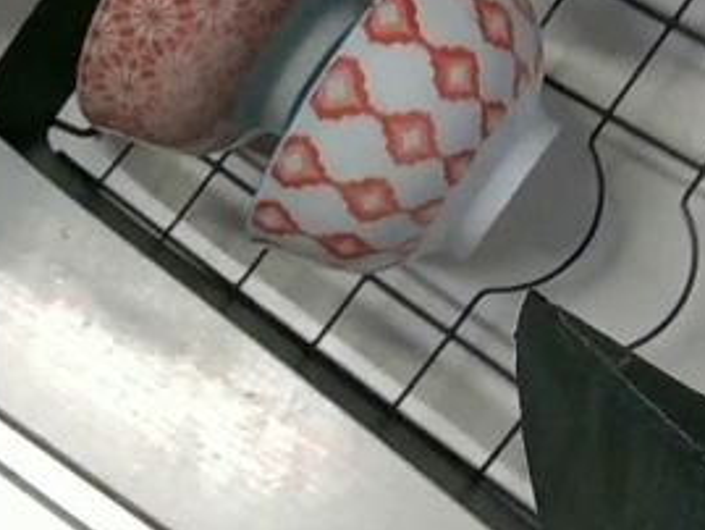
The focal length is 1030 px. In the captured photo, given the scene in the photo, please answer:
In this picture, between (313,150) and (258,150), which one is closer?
(313,150)

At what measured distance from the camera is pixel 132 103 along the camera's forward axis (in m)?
0.308

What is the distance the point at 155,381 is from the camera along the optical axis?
1.329ft

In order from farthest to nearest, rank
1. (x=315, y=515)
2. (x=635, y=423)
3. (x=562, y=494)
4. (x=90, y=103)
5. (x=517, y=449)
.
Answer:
(x=315, y=515) → (x=517, y=449) → (x=90, y=103) → (x=562, y=494) → (x=635, y=423)

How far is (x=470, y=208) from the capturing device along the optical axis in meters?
0.293

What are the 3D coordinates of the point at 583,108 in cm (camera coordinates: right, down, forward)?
(8.1, -5.5, 36.6)

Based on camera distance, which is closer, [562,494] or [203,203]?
[562,494]

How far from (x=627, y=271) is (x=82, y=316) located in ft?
0.695

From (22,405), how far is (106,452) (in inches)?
1.69

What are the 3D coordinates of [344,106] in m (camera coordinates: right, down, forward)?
(-0.002, -0.041, 0.265)

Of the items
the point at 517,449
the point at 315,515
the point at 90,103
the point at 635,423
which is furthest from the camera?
the point at 315,515

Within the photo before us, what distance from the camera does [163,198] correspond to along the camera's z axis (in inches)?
15.61

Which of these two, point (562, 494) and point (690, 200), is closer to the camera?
point (562, 494)

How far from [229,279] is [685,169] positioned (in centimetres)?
16.5

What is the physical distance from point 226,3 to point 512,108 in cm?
8.6

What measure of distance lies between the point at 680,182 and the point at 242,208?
0.510 ft

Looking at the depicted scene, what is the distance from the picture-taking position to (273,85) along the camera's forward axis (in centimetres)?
31.2

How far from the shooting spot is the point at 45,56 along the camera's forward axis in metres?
0.364

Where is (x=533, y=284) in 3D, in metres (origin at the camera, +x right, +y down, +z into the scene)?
(0.060, 0.006, 0.354)

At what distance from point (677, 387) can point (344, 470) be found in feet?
0.926

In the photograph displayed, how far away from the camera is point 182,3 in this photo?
287 millimetres

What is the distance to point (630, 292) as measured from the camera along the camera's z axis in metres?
0.359

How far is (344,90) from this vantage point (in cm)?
26.4
